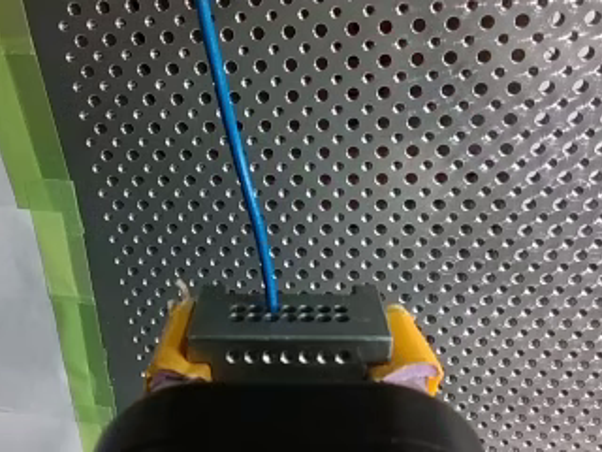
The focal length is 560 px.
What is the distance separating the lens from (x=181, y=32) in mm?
370

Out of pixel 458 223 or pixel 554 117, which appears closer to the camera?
pixel 554 117

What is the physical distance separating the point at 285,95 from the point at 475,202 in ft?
0.502

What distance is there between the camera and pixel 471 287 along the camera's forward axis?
43.8 cm

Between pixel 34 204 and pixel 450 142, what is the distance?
31.7 cm

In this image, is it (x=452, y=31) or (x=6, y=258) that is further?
(x=6, y=258)

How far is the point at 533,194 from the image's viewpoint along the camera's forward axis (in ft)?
1.302

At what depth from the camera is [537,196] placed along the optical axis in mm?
397

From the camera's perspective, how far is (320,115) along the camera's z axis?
386mm

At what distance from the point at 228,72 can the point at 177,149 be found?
0.223 feet

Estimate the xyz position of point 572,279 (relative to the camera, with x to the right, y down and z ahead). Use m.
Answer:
(0.201, 0.040, 0.427)

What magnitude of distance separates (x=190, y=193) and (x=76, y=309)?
0.535 ft

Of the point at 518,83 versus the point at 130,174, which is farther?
the point at 130,174

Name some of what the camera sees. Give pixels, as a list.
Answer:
- blue cable (243, 170)
- dark connector (288, 330)

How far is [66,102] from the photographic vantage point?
1.311ft

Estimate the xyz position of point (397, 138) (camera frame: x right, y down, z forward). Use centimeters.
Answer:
(6.6, -5.9, 39.0)

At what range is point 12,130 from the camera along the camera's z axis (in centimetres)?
41.4

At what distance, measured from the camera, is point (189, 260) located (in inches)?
17.84
